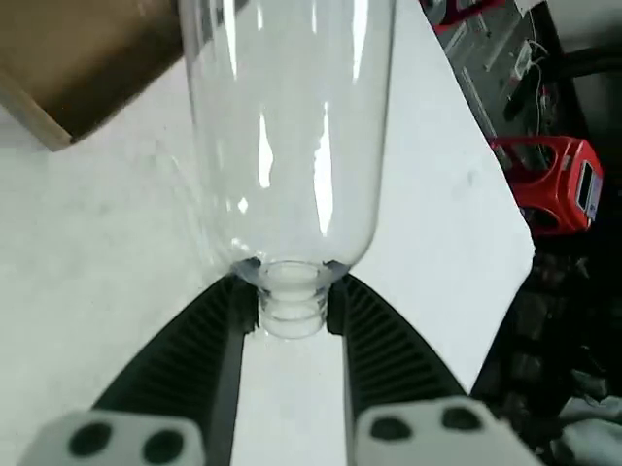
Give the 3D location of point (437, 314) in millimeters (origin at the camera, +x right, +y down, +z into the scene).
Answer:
(142, 96, 522)

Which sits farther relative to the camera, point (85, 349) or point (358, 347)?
point (85, 349)

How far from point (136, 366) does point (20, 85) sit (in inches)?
9.97

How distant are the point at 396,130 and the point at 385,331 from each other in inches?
16.02

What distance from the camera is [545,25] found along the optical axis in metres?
2.11

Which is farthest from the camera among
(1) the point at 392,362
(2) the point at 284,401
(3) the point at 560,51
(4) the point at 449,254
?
(3) the point at 560,51

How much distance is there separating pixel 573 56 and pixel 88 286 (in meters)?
2.51

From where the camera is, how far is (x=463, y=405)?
0.08 m

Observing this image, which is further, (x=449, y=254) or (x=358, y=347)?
(x=449, y=254)

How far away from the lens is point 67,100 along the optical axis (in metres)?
0.28

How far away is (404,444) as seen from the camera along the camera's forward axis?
7.3cm

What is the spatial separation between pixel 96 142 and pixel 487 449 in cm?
29.8

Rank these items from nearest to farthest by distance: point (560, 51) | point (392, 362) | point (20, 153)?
1. point (392, 362)
2. point (20, 153)
3. point (560, 51)

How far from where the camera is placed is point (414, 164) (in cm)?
50.6

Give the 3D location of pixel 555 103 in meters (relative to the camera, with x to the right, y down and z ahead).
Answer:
(1.199, -0.659, 2.228)

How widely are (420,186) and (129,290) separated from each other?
337mm

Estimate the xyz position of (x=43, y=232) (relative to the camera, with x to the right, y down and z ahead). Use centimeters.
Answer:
(-17.2, -0.1, 27.5)

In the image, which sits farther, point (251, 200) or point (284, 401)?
point (284, 401)

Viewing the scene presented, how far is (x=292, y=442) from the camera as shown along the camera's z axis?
38.6 centimetres

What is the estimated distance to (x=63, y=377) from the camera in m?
0.28

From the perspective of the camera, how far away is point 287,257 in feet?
0.38

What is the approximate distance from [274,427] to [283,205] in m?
0.32

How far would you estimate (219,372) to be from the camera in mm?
93
